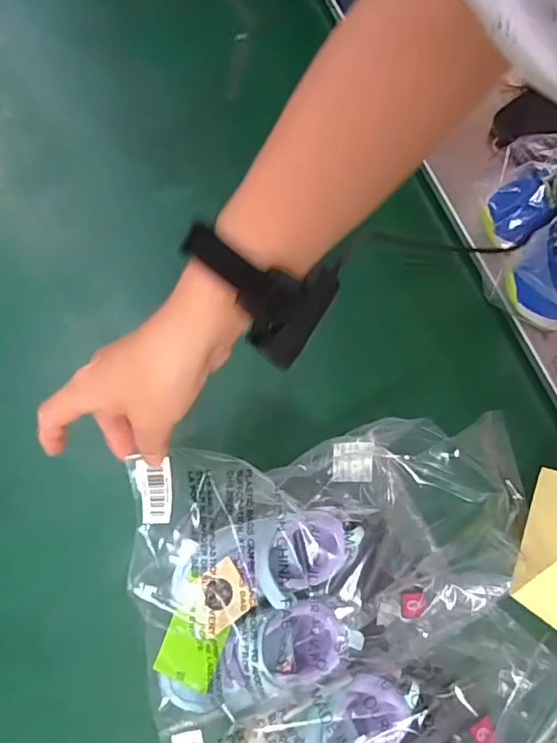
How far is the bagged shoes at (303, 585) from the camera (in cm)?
43.9
